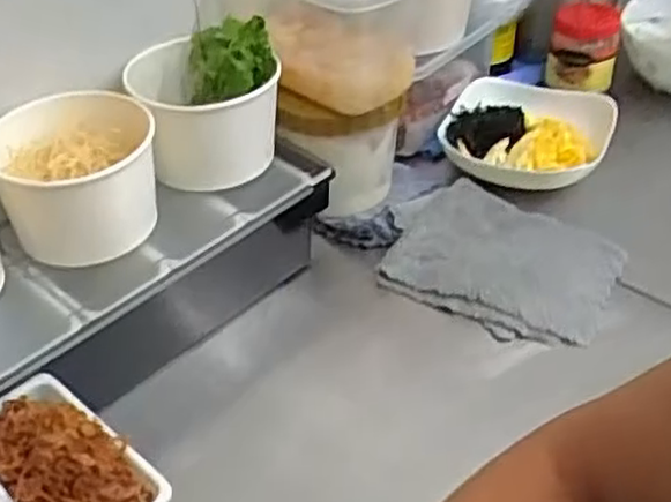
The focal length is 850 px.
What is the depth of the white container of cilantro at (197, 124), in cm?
69.3
